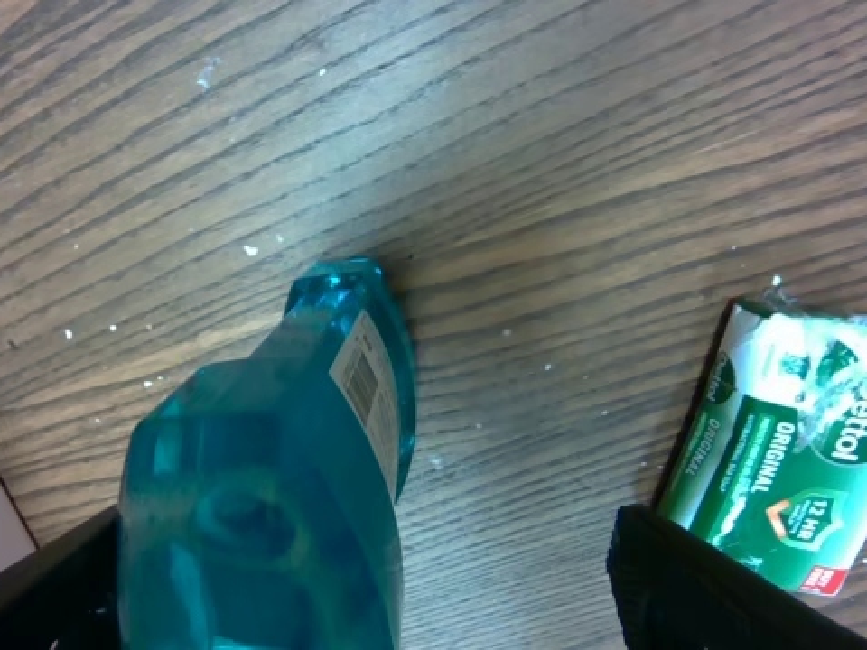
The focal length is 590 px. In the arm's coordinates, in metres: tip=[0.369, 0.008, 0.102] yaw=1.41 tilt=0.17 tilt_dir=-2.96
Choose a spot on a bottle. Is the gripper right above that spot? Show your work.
Bottle: pixel (279, 472)
Spot straight below the gripper: (371, 537)
Gap right in the image ≈ -0.011 m
Gap up in the image ≈ 0.022 m
Image right, in the arm's axes = (cos(yaw), sin(yaw)) = (cos(1.41), sin(1.41)) = (0.160, 0.987)
Image up, in the arm's axes = (-sin(yaw), cos(yaw)) = (-0.987, 0.160)
Move = gap right × image right + gap up × image up = -0.011 × (0.160, 0.987) + 0.022 × (-0.987, 0.160) = (-0.023, -0.007) m
Target = tip + move = (0.369, 0.008) + (-0.023, -0.007) = (0.346, 0.001) m
Length of the move = √((-0.023)² + (-0.007)²) = 0.024 m
Lined up (within 0.02 m)? 0.024 ≥ 0.02, so no
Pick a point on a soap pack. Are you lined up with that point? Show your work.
Soap pack: pixel (802, 454)
Spot straight below the gripper: (371, 537)
Gap right in the image ≈ 0.121 m
Gap up in the image ≈ -0.023 m, after correcting for the viewing angle (in raw pixels, the point is above the landing spot)
Image right, in the arm's axes = (cos(yaw), sin(yaw)) = (cos(1.41), sin(1.41)) = (0.160, 0.987)
Image up, in the arm's axes = (-sin(yaw), cos(yaw)) = (-0.987, 0.160)
Move = gap right × image right + gap up × image up = 0.121 × (0.160, 0.987) + (-0.023) × (-0.987, 0.160) = (0.042, 0.116) m
Target = tip + move = (0.369, 0.008) + (0.042, 0.116) = (0.411, 0.124) m
Length of the move = √(0.042² + 0.116²) = 0.123 m
Lined up (within 0.02 m)? 0.123 ≥ 0.02, so no
